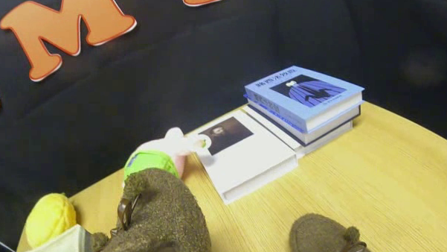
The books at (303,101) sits 45.2 cm from the camera.
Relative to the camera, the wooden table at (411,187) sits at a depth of 29.4 cm.
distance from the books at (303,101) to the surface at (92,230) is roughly 56.5 cm
